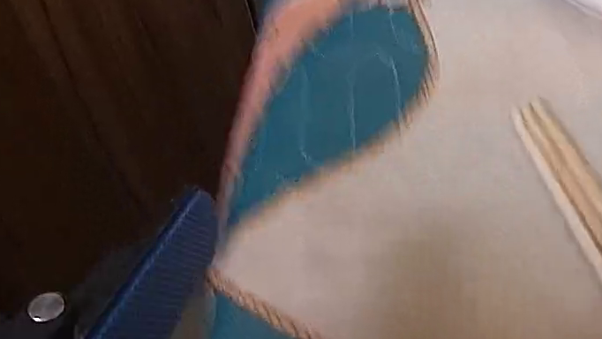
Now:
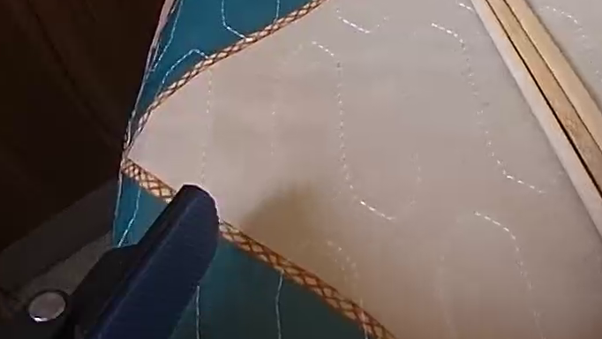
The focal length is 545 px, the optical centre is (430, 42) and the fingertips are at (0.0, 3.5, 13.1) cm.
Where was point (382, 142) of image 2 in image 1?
[450, 267]
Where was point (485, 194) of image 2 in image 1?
[538, 311]
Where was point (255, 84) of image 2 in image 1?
[338, 215]
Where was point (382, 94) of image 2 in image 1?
[449, 226]
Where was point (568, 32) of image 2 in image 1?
out of view
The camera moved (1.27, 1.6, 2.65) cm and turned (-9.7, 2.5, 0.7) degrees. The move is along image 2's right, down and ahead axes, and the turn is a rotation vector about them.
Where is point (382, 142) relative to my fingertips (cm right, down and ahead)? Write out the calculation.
In image 1: (450, 267)
Lens distortion: large, but it has little effect on this depth
With the camera's turn undone = (450, 267) rotated by (9.7, -2.5, -0.7) degrees = (428, 165)
Shift in x = 428 - 382 = 46 px
Pixels from centre = 428 - 430 = -2 px
Depth = (focal length × move right - pixels from centre × move ahead) / shift = (545 × 1.27 - (-2) × 2.65) / 46 = (692.15 - (-5.3)) / 46 = 697.45 / 46 = 15.2 cm
Right of the camera = (x - centre x) × depth / focal length = (382 - 430) × 15.2 / 545 = -1.3 cm
Down from the camera = (y - centre y) × depth / focal length = (142 - 42) × 15.2 / 545 = 2.8 cm
Offset = (right, down, depth) - fingertips = (-1.3, 2.8, 15.2) - (0.0, 3.5, 13.1) = (-1.3, -0.7, 2.1) cm
Would the fingertips close on that exact spot? no
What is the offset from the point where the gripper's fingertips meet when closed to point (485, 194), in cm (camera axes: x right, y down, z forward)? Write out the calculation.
In image 1: (538, 311)
Lens distortion: too large to triangulate
Depth by eye ≈ 13.2 cm
Right of the camera = (x - centre x) × depth / focal length = (485 - 430) × 13.2 / 545 = 1.3 cm
Down from the camera = (y - centre y) × depth / focal length = (194 - 42) × 13.2 / 545 = 3.7 cm
Offset = (right, down, depth) - fingertips = (1.3, 3.7, 13.2) - (0.0, 3.5, 13.1) = (1.3, 0.2, 0.1) cm
Would the fingertips close on that exact spot? yes
